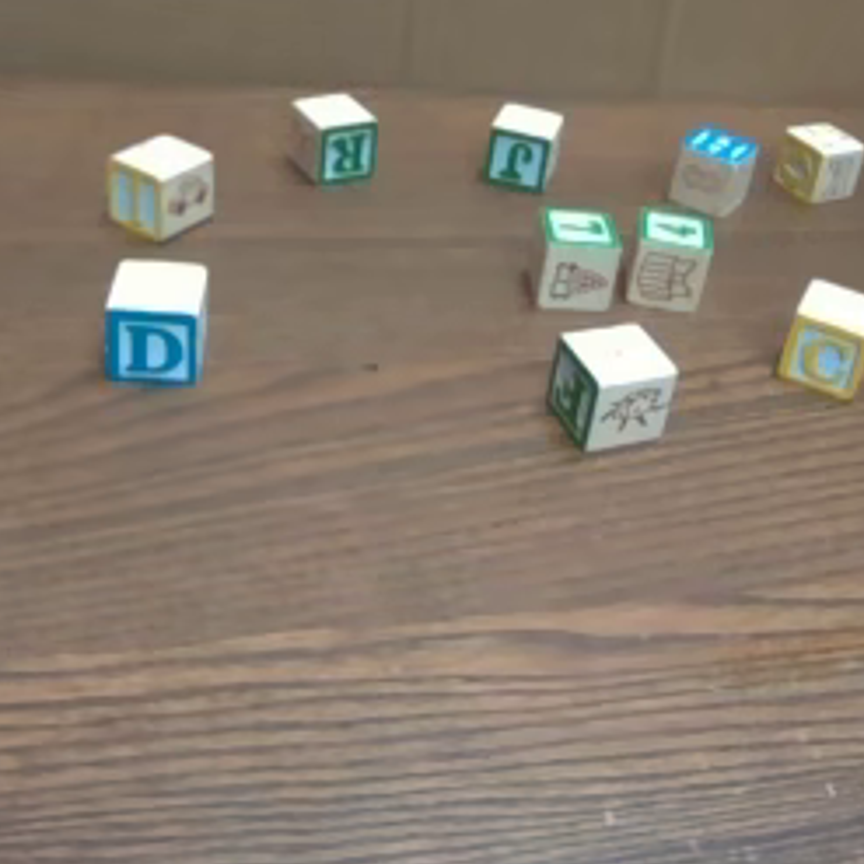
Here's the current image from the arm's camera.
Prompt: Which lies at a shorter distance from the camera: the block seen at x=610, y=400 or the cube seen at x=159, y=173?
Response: The block.

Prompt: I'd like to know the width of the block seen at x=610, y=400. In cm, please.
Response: 4.2 cm.

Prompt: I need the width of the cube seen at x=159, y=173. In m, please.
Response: 0.040 m.

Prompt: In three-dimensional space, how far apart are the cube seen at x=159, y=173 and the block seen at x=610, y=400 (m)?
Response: 0.201 m.

